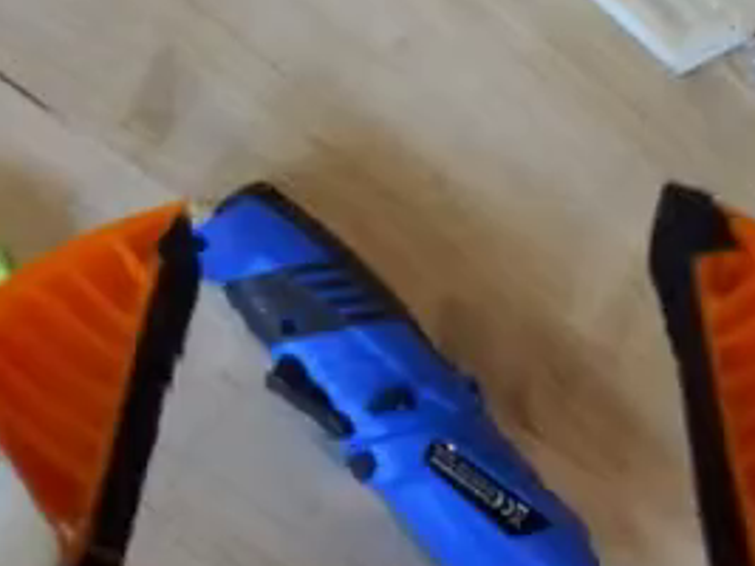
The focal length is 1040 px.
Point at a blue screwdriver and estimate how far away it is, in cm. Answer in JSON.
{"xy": [363, 372], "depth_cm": 33.3}
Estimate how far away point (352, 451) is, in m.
0.34
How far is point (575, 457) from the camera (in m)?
0.42
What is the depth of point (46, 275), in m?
0.16
